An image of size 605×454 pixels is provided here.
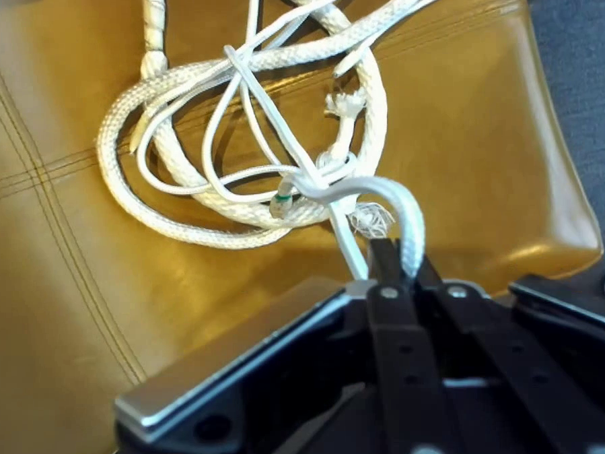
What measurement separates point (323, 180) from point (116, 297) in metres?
0.18

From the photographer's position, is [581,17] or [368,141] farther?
[581,17]

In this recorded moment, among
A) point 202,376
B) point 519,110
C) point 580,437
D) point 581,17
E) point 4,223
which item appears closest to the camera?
point 580,437

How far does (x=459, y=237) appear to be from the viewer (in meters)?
0.42

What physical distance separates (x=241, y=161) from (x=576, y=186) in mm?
287

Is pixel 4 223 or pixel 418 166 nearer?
pixel 4 223

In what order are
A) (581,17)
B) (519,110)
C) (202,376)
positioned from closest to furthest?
(202,376), (519,110), (581,17)

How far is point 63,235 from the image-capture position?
375mm

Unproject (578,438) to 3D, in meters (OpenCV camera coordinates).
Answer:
(0.041, 0.031, 0.072)

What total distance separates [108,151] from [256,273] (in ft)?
0.49

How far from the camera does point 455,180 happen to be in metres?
0.41

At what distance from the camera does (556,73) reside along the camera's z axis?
116.2cm

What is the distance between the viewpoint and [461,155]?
40.6cm

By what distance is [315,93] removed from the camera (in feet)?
1.27

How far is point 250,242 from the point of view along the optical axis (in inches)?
15.85

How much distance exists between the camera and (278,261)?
16.34 inches

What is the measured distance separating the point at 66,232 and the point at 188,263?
0.308 ft

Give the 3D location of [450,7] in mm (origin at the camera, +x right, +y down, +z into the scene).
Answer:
(115, -171, 380)

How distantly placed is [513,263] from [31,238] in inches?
14.96

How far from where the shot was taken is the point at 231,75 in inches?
14.83

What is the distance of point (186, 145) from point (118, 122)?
52 mm

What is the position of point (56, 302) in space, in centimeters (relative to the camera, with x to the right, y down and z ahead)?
(-17.4, 5.4, 35.4)

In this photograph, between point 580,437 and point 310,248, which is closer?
point 580,437
